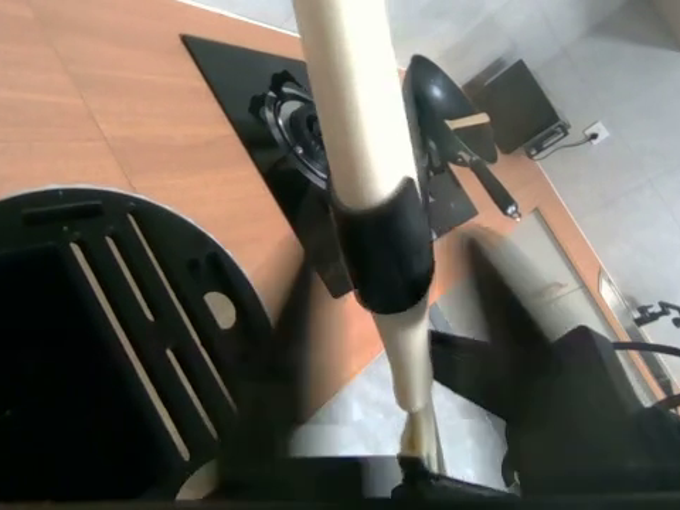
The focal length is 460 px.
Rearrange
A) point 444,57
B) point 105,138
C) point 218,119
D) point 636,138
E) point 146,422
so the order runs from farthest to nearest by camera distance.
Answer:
point 636,138, point 444,57, point 218,119, point 105,138, point 146,422

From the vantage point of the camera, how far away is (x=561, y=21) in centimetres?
138.3

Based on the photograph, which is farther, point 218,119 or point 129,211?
point 218,119

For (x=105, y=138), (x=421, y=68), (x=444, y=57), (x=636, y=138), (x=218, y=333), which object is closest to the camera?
(x=218, y=333)

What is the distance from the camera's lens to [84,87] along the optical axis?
47.1 cm

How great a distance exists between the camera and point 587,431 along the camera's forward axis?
5.90 inches

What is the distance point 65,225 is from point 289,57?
2.350 ft

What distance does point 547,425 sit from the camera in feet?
0.53

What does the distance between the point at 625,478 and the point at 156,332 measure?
0.17 meters

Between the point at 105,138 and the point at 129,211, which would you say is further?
the point at 105,138

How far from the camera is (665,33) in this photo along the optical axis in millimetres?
1462

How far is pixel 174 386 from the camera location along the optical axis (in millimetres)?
177

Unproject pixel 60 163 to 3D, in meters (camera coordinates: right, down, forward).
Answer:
(-0.247, -0.081, 0.412)

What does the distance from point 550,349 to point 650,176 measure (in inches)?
69.53

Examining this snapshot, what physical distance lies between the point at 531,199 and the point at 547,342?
1.42 metres

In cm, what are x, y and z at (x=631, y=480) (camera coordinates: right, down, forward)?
(8.9, 6.9, 13.3)

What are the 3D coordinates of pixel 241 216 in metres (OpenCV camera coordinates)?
(-0.117, -0.047, 0.554)

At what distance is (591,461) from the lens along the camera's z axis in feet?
0.47

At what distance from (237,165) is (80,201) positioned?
1.388 feet

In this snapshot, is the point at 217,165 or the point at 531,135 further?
the point at 531,135

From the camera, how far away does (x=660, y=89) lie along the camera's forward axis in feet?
4.93

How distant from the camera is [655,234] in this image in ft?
5.26

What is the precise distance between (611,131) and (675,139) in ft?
0.67
